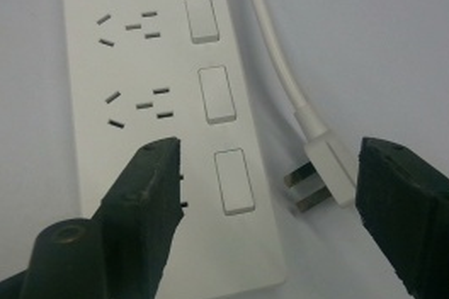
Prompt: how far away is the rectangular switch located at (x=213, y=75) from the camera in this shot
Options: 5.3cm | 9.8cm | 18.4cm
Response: 18.4cm

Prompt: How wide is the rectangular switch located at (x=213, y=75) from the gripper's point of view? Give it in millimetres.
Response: 13mm

